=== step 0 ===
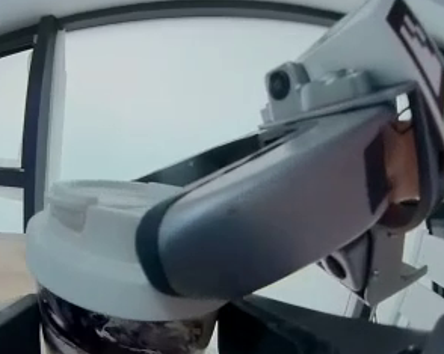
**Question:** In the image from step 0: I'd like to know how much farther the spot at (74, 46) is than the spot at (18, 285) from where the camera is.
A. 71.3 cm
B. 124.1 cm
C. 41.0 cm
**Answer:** A

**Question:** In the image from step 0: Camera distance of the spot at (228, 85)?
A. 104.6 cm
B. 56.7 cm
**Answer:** A

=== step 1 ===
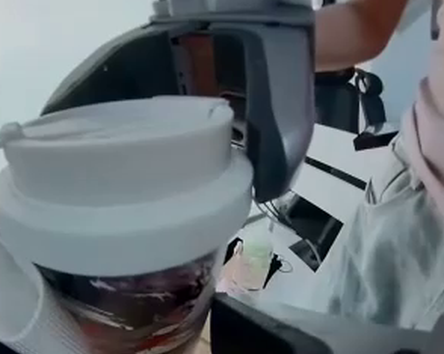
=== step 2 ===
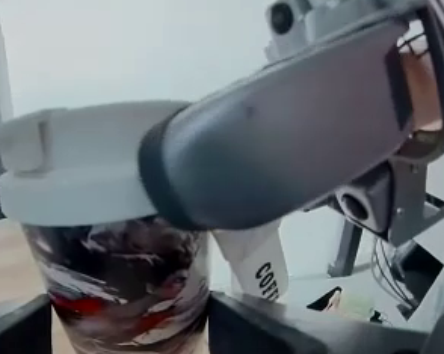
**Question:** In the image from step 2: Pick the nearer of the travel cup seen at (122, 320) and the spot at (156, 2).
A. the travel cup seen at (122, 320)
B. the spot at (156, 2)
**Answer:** A

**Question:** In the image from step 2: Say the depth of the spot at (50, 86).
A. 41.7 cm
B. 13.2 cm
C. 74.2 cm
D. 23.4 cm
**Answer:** C

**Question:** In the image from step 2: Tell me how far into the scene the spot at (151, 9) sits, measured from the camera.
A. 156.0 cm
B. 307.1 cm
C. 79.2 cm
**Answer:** C

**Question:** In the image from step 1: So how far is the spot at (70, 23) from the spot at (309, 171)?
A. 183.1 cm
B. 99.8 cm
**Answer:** B

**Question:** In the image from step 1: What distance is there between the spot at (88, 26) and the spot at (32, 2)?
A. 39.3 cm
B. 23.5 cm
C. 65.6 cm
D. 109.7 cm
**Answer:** B

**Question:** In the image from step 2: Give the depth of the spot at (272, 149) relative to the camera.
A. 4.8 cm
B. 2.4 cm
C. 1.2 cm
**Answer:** A

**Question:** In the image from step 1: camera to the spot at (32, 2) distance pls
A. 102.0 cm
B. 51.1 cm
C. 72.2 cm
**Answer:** B

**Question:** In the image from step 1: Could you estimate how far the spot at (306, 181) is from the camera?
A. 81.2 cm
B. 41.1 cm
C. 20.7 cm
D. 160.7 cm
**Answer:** A

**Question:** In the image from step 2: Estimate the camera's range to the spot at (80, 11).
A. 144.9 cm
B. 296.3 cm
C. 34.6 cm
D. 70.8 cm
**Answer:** D

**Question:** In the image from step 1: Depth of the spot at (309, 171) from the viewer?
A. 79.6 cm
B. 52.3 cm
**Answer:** A

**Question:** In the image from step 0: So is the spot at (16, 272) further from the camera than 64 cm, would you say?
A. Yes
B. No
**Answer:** B

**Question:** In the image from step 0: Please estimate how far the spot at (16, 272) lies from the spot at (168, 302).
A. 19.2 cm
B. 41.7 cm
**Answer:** B

